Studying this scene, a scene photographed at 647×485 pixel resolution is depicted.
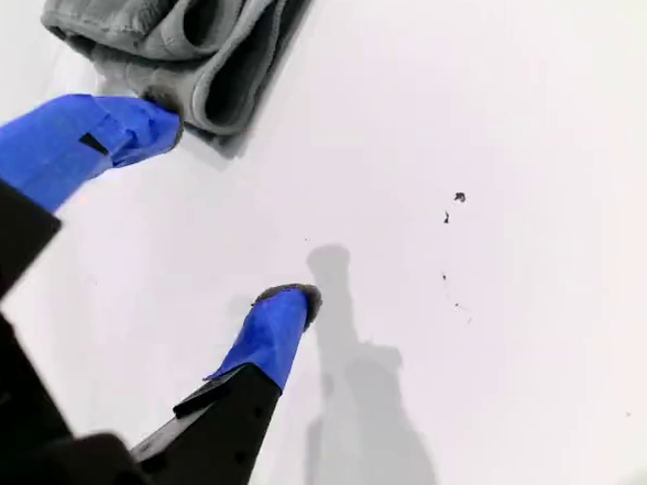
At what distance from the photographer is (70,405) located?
0.900ft

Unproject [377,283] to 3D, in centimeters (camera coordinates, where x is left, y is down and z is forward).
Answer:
(-1.9, 1.5, 17.7)

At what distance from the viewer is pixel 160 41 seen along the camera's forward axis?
0.201 metres

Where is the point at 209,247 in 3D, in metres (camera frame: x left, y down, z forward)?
(0.051, 0.002, 0.226)

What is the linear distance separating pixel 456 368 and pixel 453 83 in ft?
0.309

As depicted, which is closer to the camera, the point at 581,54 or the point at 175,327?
the point at 581,54

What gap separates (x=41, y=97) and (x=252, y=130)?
0.200 metres

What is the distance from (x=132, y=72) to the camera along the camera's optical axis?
23.0 cm

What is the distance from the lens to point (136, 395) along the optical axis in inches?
9.64

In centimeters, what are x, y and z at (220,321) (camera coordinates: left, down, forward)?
(4.5, 3.5, 22.0)

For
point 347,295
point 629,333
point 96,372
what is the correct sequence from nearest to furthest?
1. point 629,333
2. point 347,295
3. point 96,372

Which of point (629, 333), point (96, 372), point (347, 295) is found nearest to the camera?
point (629, 333)

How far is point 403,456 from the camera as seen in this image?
0.546 feet

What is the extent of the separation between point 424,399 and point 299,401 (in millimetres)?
52

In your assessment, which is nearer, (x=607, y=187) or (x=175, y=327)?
(x=607, y=187)

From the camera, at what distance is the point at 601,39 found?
14.1 cm

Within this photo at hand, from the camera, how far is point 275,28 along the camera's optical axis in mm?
197

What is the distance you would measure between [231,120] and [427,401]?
13.5 cm

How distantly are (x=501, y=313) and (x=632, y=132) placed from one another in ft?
0.206

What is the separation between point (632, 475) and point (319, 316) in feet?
0.353

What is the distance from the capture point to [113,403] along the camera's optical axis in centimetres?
25.4

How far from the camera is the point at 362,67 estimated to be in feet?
0.612
